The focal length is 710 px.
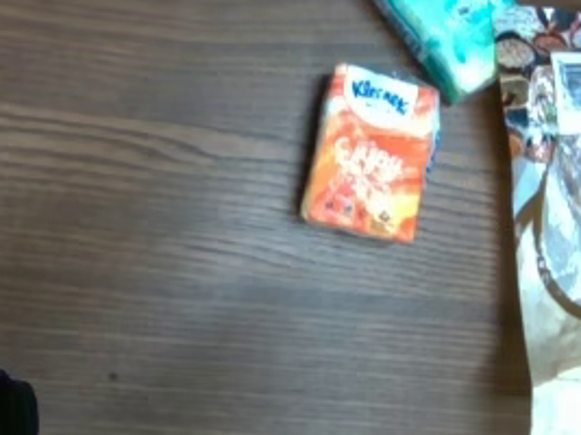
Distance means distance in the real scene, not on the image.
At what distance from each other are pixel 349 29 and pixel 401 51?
0.094 ft

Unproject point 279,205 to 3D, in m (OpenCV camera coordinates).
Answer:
(-0.004, -0.006, 0.338)

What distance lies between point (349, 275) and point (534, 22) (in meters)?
0.153

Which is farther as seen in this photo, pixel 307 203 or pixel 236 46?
pixel 236 46

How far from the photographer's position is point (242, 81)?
33.9 cm

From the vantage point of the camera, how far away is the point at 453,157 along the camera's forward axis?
1.149ft

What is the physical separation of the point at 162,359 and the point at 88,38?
151 millimetres

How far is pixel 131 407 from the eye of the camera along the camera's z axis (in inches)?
12.86

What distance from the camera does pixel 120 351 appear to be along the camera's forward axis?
327mm

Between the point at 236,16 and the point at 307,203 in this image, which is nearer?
the point at 307,203

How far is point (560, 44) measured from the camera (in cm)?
32.9

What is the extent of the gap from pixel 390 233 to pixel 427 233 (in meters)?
0.037

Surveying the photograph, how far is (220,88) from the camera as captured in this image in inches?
13.29

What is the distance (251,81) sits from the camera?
33.9 cm

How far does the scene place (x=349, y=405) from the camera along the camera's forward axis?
33.8 cm

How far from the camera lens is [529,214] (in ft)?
1.076

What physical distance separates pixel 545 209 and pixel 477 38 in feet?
0.289

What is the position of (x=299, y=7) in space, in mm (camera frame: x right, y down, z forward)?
(5, -104, 344)

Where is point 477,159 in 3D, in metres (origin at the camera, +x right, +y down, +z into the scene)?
(0.096, -0.029, 0.352)

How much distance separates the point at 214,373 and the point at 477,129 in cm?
17.4
